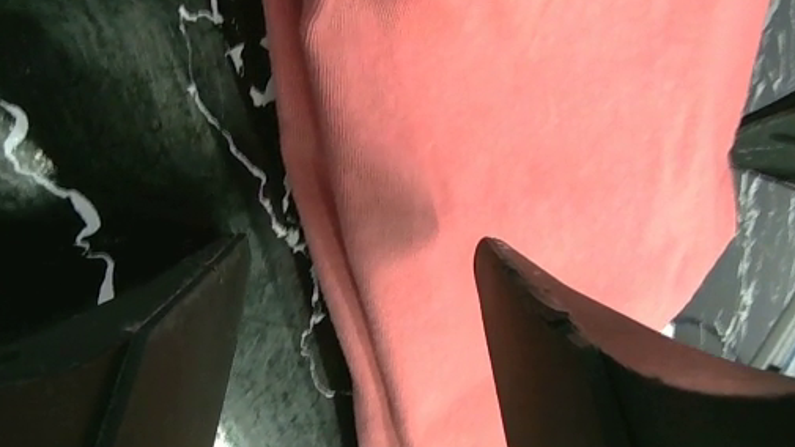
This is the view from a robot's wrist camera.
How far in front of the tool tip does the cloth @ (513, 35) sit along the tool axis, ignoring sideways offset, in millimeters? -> 44 mm
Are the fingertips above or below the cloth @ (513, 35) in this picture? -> below
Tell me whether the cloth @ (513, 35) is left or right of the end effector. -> right
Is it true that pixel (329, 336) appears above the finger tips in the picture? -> no
